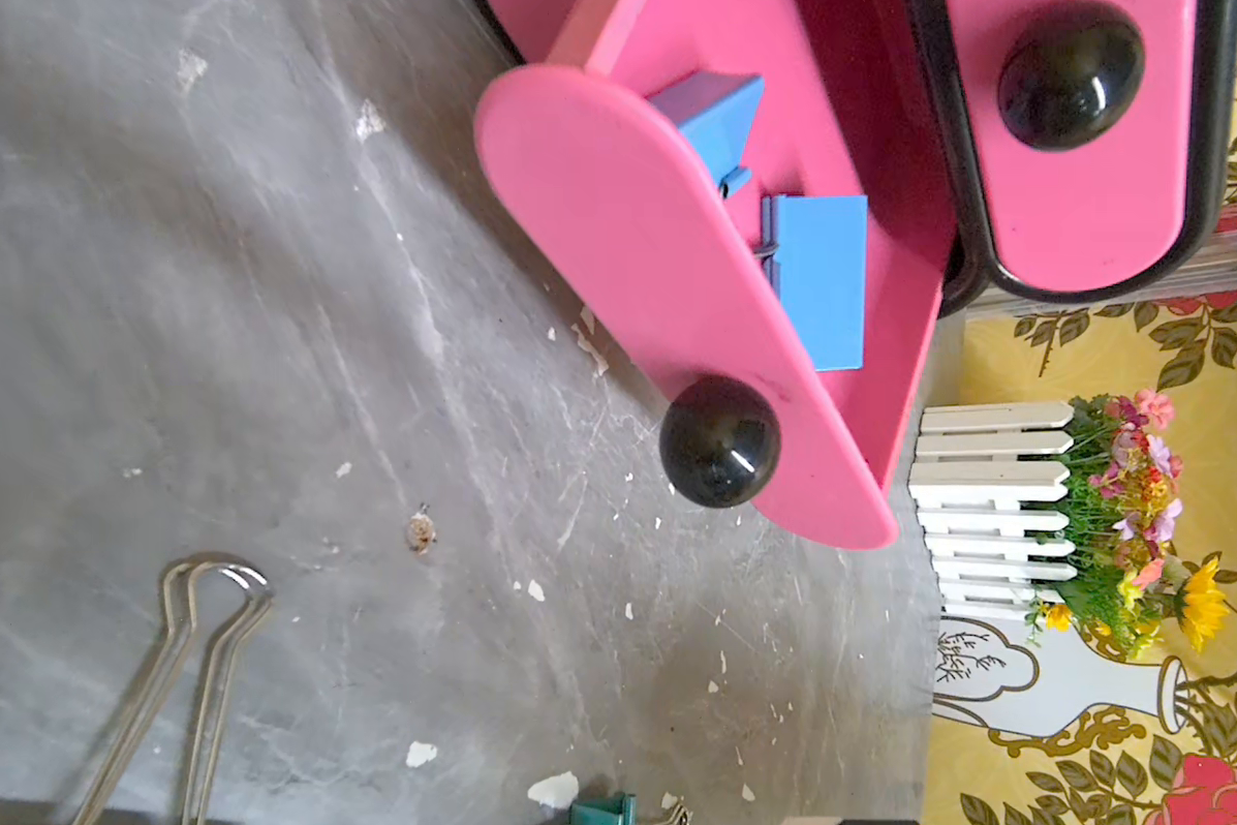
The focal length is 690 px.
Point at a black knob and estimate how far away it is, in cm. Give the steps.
Position in the image: (1073, 72)
Endpoints: (1013, 47), (1129, 104)
Span in the image = sqrt((1129 - 1013)**2 + (104 - 47)**2) = 129 px
True span ~ 3.0 cm
Distance = focal length * true span / span in the image = 690 * 3.0 / 129 = 16.0 cm
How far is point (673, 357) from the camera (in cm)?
16.9
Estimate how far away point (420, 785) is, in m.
0.198
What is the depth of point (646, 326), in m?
0.162
